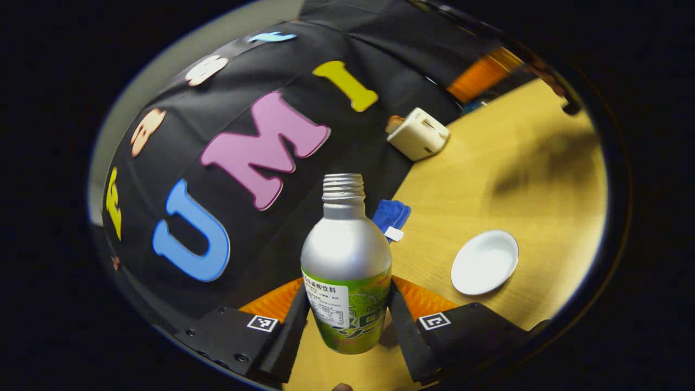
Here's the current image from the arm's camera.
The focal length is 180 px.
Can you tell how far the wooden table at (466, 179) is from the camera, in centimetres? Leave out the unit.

33.4

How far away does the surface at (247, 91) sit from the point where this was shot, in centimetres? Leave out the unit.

44.7

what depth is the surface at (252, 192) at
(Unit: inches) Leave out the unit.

18.1

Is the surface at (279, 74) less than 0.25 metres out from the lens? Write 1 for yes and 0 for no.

0

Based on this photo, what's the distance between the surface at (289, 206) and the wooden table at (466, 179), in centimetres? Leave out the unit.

49.0

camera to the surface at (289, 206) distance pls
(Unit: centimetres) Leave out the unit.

49.7

